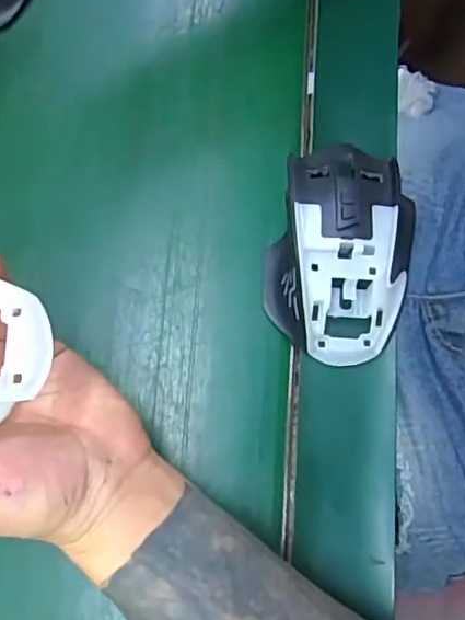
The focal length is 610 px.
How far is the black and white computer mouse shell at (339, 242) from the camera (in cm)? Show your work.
Opposite edges: (365, 152), (316, 361)
Physical size ~ 11.2 cm
Apparent size = sqrt((365 - 316)**2 + (361 - 152)**2) = 215 px
Depth = focal length * physical size / apparent size = 610 * 11.2 / 215 = 31.8 cm
